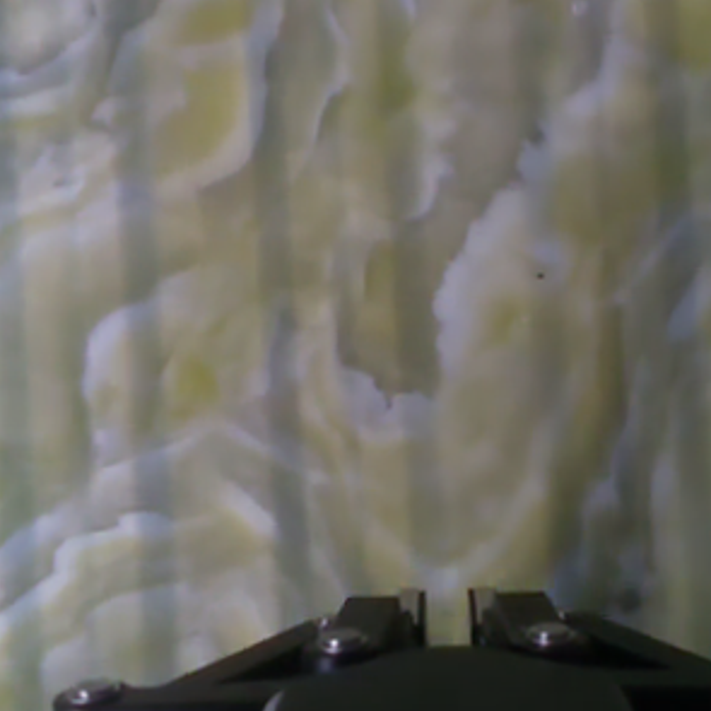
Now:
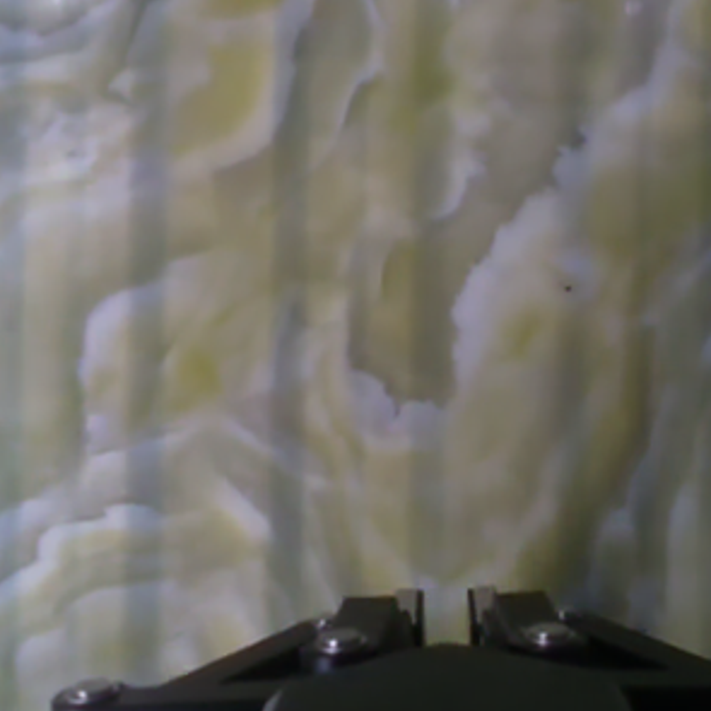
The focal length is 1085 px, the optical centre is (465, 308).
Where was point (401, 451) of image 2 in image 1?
[394, 441]
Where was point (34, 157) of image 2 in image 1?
[25, 188]
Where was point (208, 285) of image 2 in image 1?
[199, 297]
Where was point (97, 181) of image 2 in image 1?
[87, 207]
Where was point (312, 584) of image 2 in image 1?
[320, 576]
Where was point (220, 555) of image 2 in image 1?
[230, 555]
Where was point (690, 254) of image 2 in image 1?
[651, 234]
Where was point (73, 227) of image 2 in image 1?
[66, 252]
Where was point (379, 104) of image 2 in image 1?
[349, 115]
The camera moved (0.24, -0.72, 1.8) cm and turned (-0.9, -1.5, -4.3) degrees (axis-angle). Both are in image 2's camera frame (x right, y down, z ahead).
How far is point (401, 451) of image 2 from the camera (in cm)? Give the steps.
Same point in image 1: (394, 441)
Lens distortion: small
Corrected for the turn = (394, 441) rotated by (0.9, 1.5, 4.3) degrees = (413, 419)
Shift in y = 419 − 451 = -32 px
Pixels from centre = 419 − 308 = 111 px
Depth = (focal length × move down − pixels from centre × move ahead) ÷ shift = (1085 × (-0.72) − 111 × 1.8) ÷ (-32) = (-781.2 − 199.8) ÷ (-32) = -981 ÷ (-32) = 30.7 cm
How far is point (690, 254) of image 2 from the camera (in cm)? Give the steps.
Same point in image 1: (651, 234)
Lens distortion: small
Corrected for the turn = (651, 234) rotated by (0.9, 1.5, 4.3) degrees = (686, 232)
Shift in y = 232 − 254 = -22 px
Pixels from centre = 232 − 308 = -76 px
Depth = (focal length × move down − pixels from centre × move ahead) ÷ shift = (1085 × (-0.72) − (-76) × 1.8) ÷ (-22) = (-781.2 − (-136.8)) ÷ (-22) = -644.4 ÷ (-22) = 29.3 cm
